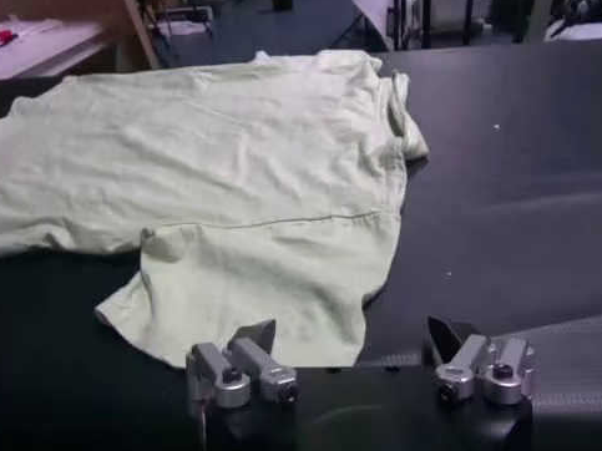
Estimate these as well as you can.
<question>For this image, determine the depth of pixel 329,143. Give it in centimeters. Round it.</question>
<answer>Seen from the camera, pixel 329,143 lies at a depth of 42 cm.</answer>
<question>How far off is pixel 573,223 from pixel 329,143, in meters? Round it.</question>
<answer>Pixel 329,143 and pixel 573,223 are 0.23 m apart.</answer>
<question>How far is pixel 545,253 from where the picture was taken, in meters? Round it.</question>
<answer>The range from the camera to pixel 545,253 is 0.27 m.</answer>
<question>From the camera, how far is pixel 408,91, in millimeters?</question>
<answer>In camera coordinates, pixel 408,91 has a depth of 510 mm.</answer>
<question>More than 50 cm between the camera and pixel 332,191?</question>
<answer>No.</answer>
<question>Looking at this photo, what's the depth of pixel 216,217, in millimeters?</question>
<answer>The camera is separated from pixel 216,217 by 345 mm.</answer>
